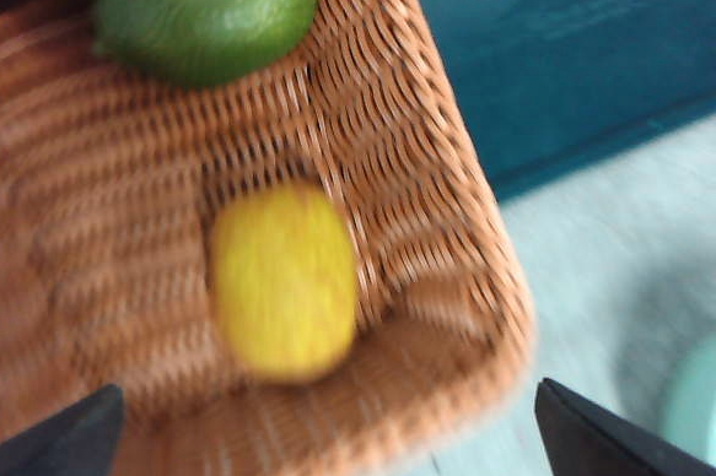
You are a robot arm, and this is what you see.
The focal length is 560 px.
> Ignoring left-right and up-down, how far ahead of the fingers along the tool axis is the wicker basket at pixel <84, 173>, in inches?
4.7in forward.
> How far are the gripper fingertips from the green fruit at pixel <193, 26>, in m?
Approximately 0.139m.
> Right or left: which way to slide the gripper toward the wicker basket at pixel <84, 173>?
That's left.
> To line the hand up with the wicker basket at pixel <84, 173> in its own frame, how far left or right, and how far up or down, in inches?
Move 4.0in left and 1.0in up.
